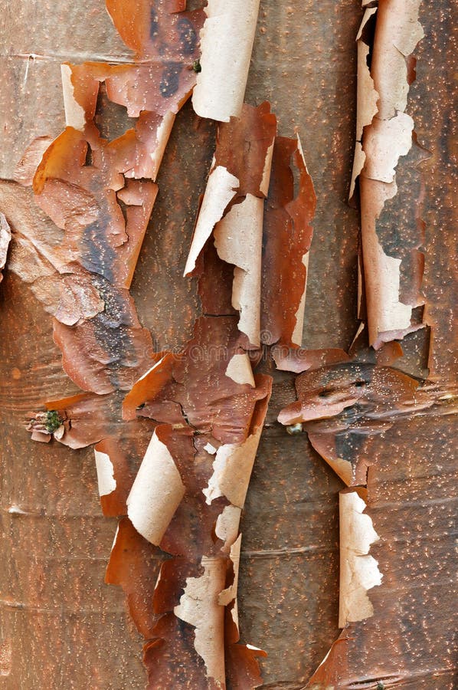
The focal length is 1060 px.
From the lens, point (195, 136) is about 319 mm away.
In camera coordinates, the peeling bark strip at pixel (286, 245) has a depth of 321 mm.
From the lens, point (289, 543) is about 330 mm away.
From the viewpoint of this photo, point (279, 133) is 320 mm away.
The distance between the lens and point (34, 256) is 328 mm.
